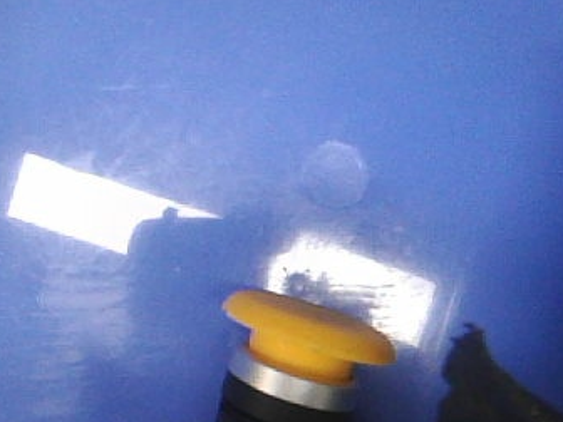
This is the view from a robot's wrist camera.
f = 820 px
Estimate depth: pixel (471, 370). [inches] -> Pixel (471, 370) is at a depth of 4.2 inches.
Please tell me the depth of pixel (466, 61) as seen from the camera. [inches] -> From where the picture was taken, pixel (466, 61) is about 8.3 inches away.
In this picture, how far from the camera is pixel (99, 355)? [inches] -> In this image, the depth of pixel (99, 355) is roughly 7.9 inches.
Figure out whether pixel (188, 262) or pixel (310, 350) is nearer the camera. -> Of pixel (310, 350) and pixel (188, 262), the one in front from the camera's view is pixel (310, 350).
